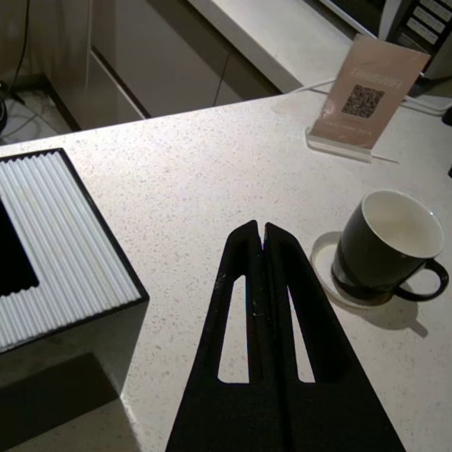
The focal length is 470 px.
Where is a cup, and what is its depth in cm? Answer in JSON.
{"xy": [387, 216], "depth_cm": 49.2}
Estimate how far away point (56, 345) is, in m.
0.245
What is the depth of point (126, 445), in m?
0.355
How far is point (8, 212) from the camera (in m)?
0.269
